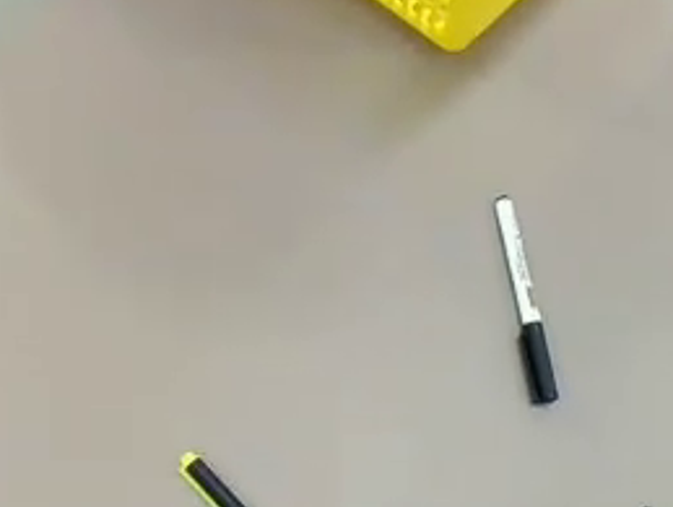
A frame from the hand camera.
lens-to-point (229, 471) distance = 51.9 centimeters.
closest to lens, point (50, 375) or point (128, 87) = Point (50, 375).
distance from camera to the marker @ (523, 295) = 57.7 centimeters.
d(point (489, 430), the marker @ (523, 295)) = 8.9 centimeters.
